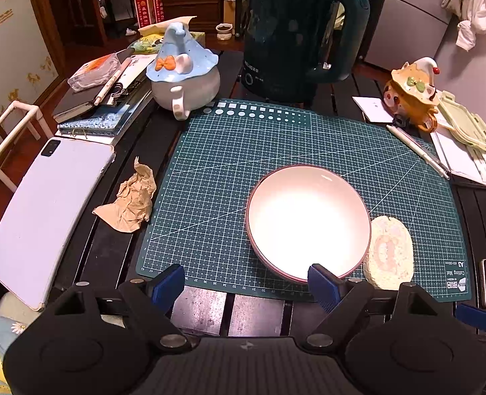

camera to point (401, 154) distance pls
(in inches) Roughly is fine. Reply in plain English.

The camera is separated from point (401, 154) by 13 inches.

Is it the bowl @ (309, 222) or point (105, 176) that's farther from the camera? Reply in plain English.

Between the bowl @ (309, 222) and point (105, 176), the one lying at greater depth is point (105, 176).

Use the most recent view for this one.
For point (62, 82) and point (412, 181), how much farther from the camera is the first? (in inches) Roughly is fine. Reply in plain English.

The range offset of point (62, 82) beyond point (412, 181) is 40 inches.

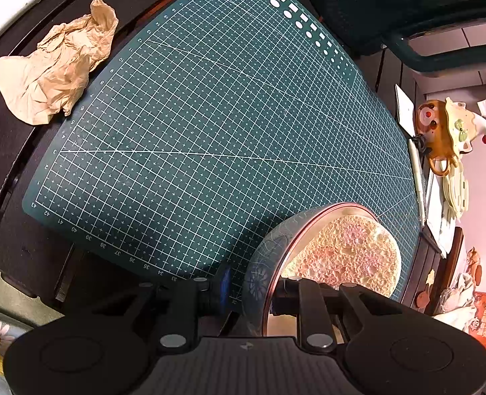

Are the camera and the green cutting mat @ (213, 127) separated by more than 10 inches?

no

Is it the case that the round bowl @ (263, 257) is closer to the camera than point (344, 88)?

yes

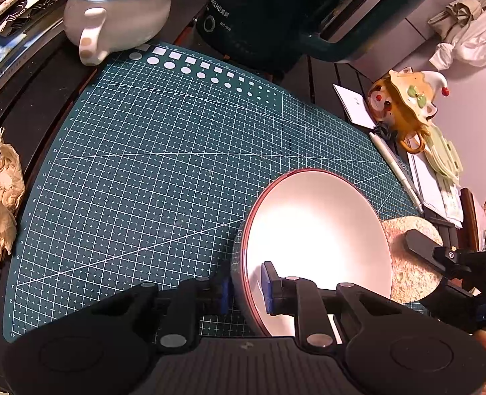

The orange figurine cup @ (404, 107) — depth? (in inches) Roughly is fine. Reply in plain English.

The depth of the orange figurine cup @ (404, 107) is 12 inches.

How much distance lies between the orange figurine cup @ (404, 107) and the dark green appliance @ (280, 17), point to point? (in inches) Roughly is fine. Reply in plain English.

Measured point to point, the orange figurine cup @ (404, 107) and the dark green appliance @ (280, 17) are 9 inches apart.

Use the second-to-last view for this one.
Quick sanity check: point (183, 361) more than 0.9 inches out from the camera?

yes

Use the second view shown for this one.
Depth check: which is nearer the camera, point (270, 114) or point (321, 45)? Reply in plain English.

Comparing point (270, 114) and point (321, 45), the smaller distance from the camera belongs to point (270, 114).

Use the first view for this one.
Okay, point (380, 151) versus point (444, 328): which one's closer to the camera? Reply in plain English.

Out of point (380, 151) and point (444, 328), closest to the camera is point (444, 328).

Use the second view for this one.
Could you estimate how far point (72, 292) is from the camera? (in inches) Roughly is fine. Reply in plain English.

Point (72, 292) sits 5 inches from the camera.

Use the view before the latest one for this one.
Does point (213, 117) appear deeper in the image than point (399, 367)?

yes

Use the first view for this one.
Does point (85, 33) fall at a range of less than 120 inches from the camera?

yes

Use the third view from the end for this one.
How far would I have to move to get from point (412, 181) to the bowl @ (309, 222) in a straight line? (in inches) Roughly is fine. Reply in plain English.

The estimated distance from the bowl @ (309, 222) to point (412, 181) is 9 inches.

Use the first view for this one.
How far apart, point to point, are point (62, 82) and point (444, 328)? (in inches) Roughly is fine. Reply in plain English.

The actual distance between point (62, 82) and point (444, 328) is close to 82 inches.

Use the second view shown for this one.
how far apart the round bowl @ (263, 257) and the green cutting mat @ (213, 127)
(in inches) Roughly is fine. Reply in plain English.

The real-world distance between the round bowl @ (263, 257) and the green cutting mat @ (213, 127) is approximately 4 inches.

